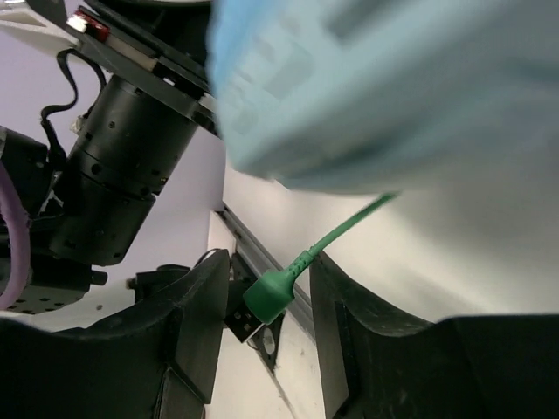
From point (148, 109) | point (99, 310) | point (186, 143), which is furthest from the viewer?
point (99, 310)

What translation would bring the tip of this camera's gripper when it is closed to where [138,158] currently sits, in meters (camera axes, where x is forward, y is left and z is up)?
(0.049, 0.077, 0.050)

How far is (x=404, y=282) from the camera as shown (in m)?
0.210

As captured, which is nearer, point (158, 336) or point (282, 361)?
point (158, 336)

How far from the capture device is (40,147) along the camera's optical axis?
0.182 m

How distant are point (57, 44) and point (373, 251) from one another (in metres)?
0.227

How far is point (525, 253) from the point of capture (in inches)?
5.68

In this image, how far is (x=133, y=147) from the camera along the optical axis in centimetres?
19.4

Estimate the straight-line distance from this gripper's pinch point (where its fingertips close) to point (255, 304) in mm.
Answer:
28

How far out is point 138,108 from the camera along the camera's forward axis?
0.620 feet

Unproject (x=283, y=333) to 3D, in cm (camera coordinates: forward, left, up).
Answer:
(37.9, -0.2, -13.3)

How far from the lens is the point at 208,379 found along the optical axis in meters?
0.099

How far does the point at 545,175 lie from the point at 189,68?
0.172 metres

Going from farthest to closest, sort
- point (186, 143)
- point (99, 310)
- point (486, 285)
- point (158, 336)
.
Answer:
1. point (99, 310)
2. point (186, 143)
3. point (486, 285)
4. point (158, 336)

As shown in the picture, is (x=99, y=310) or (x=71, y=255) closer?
(x=71, y=255)

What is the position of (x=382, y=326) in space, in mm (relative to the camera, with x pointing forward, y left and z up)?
(66, -19, -22)

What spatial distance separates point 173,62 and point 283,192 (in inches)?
8.76

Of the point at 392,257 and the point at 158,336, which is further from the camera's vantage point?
the point at 392,257

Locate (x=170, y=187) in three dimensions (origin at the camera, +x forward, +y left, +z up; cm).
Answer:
(67.5, 21.6, 4.9)

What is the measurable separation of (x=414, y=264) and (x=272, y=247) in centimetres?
23.1

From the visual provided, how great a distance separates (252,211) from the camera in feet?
1.595

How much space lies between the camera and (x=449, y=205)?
0.594ft

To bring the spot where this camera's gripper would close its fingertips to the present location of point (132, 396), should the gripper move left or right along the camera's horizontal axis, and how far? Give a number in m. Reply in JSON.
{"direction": "left", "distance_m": 0.020}

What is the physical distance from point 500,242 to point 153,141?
186 millimetres

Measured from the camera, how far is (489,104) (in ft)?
0.209

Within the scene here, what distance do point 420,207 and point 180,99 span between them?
0.479ft

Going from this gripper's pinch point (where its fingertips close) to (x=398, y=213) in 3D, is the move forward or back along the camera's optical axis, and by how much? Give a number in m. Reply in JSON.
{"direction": "forward", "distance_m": 0.068}
